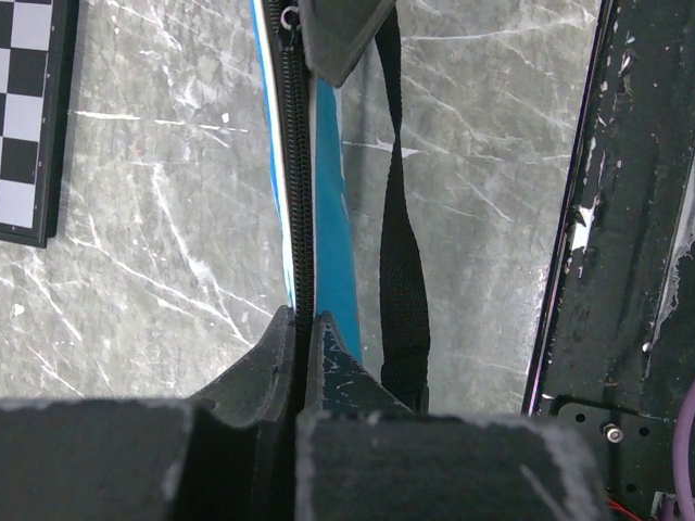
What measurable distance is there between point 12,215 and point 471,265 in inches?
14.78

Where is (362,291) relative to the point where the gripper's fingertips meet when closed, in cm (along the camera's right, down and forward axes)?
(2.2, 0.5, 20.4)

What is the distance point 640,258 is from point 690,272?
0.098 feet

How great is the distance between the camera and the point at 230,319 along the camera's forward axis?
37.4cm

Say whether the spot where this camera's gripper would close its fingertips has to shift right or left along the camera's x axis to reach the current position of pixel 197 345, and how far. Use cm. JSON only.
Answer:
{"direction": "left", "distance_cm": 11.2}

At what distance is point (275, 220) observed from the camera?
36.2cm

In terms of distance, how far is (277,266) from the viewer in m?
0.365

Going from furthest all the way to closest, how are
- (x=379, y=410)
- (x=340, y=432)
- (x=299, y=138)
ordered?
(x=299, y=138), (x=379, y=410), (x=340, y=432)

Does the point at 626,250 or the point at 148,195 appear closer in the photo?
the point at 626,250

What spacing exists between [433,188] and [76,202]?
11.79 inches

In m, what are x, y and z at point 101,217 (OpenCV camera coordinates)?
(-0.209, -0.036, 0.389)

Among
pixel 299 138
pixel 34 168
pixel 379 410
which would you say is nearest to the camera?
pixel 379 410

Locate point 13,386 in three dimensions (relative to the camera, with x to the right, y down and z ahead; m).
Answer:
(-0.308, 0.116, 0.415)

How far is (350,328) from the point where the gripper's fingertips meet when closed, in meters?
0.029

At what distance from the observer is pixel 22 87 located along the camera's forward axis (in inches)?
14.63

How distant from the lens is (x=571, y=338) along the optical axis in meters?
0.330

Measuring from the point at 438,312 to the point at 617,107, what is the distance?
182 millimetres

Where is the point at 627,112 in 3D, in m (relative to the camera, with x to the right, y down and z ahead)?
(0.185, -0.098, 0.315)

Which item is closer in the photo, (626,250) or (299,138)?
(299,138)

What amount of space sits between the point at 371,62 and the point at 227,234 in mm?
170

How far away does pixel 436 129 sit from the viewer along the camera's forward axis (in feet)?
1.109

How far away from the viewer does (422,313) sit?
34.7 cm

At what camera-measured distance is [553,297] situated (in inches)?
13.02

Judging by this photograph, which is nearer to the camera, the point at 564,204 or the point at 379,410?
the point at 379,410

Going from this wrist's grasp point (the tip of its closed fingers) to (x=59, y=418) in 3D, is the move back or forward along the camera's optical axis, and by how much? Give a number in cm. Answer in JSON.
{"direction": "back", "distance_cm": 11.6}

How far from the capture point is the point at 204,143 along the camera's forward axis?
0.369 metres

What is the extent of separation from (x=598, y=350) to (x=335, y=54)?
283mm
